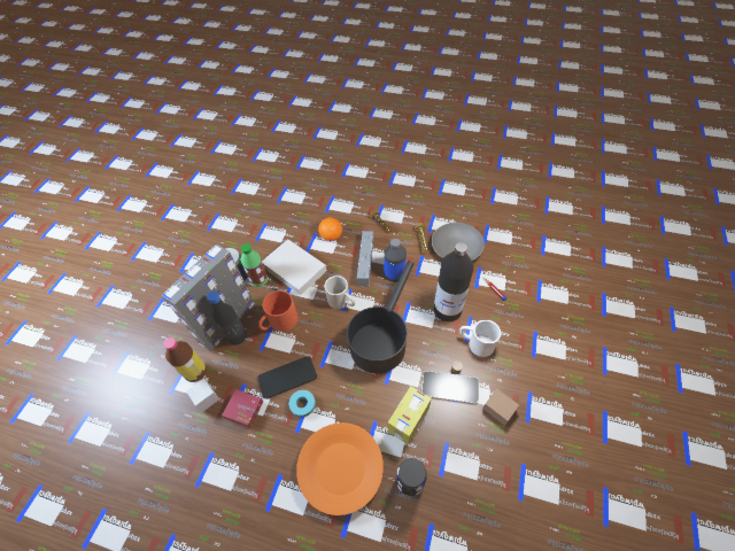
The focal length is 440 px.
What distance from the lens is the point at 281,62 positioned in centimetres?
224.7

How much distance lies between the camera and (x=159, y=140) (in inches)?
75.56

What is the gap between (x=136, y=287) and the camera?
4.830ft

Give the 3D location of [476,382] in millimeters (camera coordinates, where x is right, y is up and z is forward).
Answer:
(302, -299, 1229)

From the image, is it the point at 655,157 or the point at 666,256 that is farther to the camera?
the point at 655,157

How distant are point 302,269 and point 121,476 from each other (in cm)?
75.0

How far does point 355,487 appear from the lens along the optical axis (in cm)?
109.2

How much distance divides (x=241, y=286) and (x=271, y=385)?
0.993 feet

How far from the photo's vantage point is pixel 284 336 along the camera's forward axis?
52.93 inches

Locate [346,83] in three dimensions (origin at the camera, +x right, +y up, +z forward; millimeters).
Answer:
(-102, 923, 2117)

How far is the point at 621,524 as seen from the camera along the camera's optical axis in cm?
102.8

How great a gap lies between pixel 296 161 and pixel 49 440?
123.8 cm

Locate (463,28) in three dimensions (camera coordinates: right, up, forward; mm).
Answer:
(516, 1332, 2376)

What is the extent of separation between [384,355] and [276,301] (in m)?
0.37

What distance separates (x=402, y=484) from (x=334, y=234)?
32.10 inches

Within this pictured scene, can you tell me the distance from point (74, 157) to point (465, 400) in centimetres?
185.7

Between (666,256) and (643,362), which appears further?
(666,256)

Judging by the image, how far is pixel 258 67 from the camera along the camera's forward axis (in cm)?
223.0

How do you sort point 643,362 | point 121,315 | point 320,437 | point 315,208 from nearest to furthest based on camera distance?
1. point 320,437
2. point 643,362
3. point 121,315
4. point 315,208

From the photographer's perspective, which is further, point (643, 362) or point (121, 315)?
point (121, 315)

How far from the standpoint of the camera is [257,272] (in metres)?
1.40

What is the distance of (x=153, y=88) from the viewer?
215.3cm

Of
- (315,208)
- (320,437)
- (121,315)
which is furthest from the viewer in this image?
(315,208)
